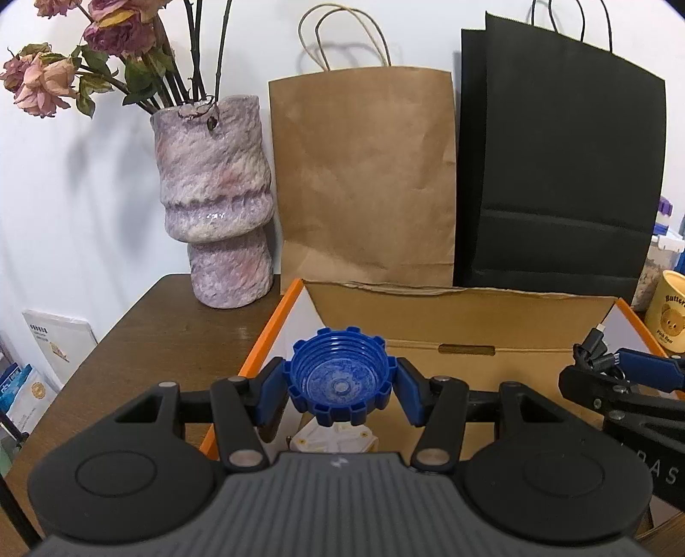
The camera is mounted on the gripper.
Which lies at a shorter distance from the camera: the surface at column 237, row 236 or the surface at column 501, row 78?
the surface at column 501, row 78

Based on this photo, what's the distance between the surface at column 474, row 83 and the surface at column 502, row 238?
16.0 centimeters

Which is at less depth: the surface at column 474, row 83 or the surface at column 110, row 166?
the surface at column 474, row 83

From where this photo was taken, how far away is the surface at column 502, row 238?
28.6 centimeters

